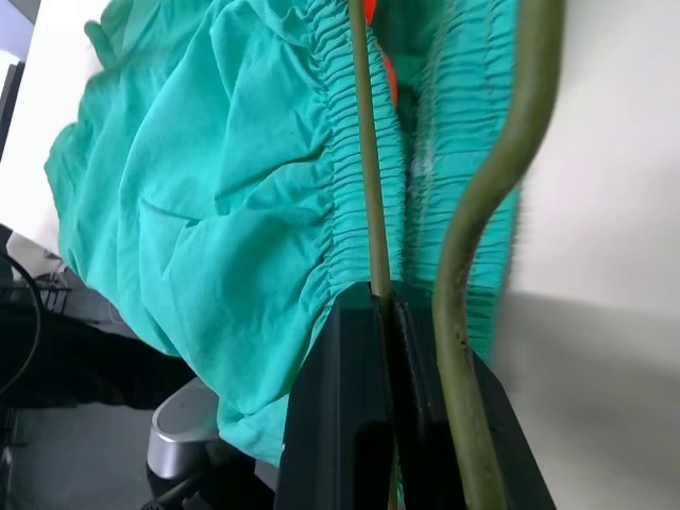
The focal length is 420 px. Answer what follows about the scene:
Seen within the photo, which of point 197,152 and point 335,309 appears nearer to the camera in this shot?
point 335,309

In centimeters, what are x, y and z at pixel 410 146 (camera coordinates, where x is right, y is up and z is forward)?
(2.0, 2.9, 11.1)

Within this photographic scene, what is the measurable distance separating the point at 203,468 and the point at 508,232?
333 mm

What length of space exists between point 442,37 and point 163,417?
14.85 inches

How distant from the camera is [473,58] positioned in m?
0.105

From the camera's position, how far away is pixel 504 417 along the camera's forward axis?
6.1cm

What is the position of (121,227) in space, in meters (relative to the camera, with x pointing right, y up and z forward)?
(-0.108, 0.014, 0.211)

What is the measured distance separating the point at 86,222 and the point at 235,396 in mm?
198

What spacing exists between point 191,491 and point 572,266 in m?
0.330

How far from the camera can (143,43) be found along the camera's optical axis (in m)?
0.257

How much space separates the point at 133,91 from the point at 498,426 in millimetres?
275

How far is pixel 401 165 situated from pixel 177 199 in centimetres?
10.0

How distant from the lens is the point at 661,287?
0.092 meters

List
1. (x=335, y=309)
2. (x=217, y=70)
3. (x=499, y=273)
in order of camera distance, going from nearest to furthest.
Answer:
(x=335, y=309) → (x=499, y=273) → (x=217, y=70)

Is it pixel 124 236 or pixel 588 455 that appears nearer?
pixel 588 455

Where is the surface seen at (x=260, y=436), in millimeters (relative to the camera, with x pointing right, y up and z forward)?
(-23, -56, 128)

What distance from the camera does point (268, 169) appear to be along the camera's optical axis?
13.2cm

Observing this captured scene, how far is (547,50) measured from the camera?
49 mm

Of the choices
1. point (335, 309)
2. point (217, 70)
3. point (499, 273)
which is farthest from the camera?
point (217, 70)

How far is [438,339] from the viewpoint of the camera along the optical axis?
0.063m

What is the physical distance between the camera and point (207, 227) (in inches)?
5.46

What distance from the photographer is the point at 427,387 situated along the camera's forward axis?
0.200ft
